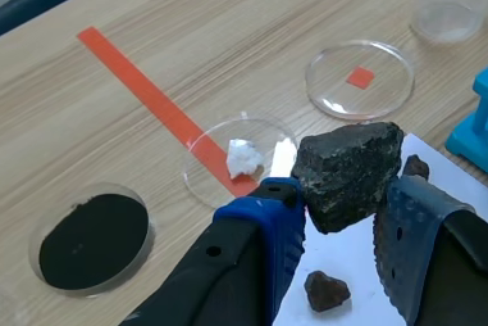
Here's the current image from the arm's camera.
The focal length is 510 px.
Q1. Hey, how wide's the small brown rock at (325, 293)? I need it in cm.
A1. 2.4 cm.

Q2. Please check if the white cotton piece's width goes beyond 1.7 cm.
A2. Yes.

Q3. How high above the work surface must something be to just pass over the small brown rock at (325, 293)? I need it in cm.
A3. 2.3 cm.

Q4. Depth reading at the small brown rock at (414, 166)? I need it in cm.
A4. 35.3 cm.

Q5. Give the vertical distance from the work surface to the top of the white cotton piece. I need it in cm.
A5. 1.5 cm.

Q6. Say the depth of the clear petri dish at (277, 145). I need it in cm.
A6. 40.2 cm.

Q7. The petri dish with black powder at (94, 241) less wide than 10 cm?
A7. Yes.

